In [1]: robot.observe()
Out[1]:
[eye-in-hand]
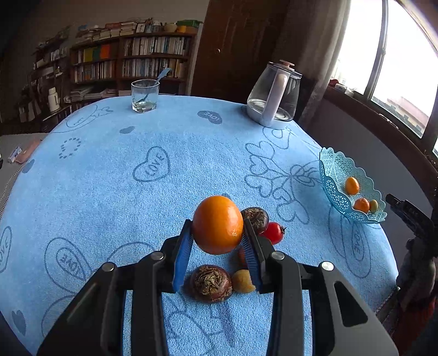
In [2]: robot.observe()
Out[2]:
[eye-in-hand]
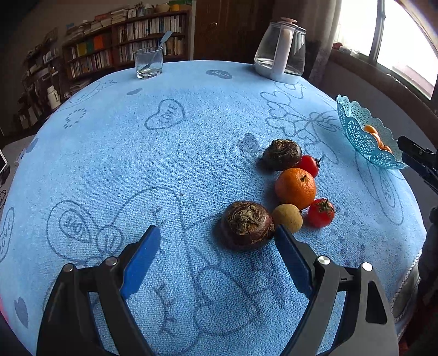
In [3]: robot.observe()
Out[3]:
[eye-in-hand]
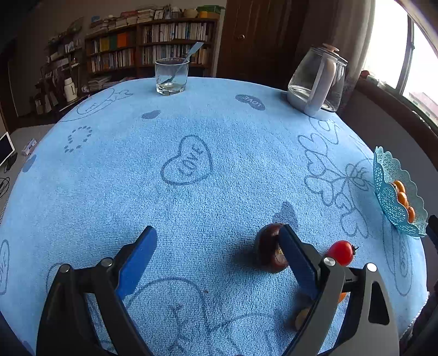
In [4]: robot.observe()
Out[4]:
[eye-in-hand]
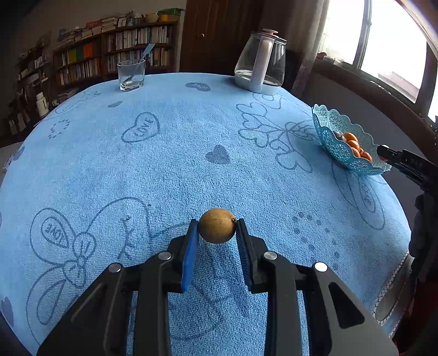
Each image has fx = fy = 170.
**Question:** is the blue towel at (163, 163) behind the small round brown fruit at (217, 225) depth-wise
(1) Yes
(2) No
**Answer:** (1) Yes

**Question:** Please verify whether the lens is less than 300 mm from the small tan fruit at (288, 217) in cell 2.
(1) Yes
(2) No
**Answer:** (1) Yes

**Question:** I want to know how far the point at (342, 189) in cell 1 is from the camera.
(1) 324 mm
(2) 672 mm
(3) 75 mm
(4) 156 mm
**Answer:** (1) 324 mm

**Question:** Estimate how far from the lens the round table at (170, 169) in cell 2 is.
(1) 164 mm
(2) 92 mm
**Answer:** (1) 164 mm

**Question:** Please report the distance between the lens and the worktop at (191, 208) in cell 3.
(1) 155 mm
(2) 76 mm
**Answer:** (1) 155 mm

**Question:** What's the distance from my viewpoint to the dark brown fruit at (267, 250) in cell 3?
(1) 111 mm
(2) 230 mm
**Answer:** (1) 111 mm

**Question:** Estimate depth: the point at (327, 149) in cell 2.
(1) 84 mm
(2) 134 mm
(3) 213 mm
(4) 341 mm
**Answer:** (3) 213 mm

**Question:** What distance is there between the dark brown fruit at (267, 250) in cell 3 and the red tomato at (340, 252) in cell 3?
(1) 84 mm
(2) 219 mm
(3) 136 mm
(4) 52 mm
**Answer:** (1) 84 mm

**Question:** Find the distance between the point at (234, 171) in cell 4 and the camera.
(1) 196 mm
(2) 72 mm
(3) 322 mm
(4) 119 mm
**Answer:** (1) 196 mm

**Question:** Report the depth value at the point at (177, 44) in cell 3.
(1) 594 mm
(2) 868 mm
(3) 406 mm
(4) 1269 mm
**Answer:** (4) 1269 mm

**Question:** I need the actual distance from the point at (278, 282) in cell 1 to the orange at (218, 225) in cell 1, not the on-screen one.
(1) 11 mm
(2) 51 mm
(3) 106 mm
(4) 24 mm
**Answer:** (2) 51 mm

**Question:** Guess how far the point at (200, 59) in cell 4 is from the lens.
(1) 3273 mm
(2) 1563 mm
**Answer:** (2) 1563 mm

